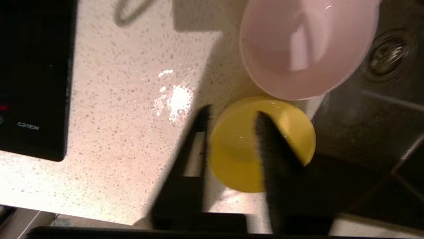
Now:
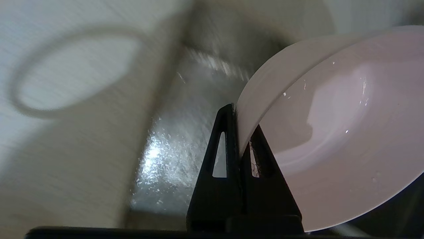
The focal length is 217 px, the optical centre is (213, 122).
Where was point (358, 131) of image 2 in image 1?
out of view
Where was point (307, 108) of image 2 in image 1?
out of view
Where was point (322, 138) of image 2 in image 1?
out of view
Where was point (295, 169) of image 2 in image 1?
out of view
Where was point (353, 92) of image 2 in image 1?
out of view
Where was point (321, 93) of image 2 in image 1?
out of view
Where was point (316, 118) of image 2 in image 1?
out of view
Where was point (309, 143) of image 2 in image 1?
out of view
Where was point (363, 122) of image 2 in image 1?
out of view
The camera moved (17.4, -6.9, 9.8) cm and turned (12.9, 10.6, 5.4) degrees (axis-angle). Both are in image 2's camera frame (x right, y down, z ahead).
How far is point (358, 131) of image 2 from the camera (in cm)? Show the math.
In image 1: out of view, so can't triangulate
Estimated depth ~ 15.7 cm
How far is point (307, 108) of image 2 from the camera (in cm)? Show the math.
In image 1: out of view, so can't triangulate
Estimated depth ~ 15.6 cm
